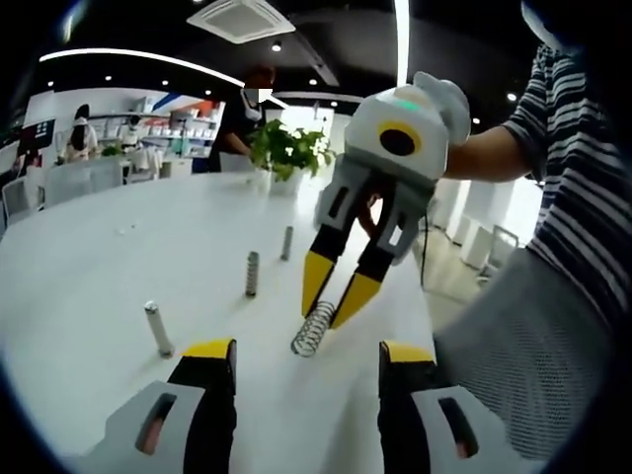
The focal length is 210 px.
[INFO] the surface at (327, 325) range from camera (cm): 15
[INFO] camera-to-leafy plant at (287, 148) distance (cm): 79
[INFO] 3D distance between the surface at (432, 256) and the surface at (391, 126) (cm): 351
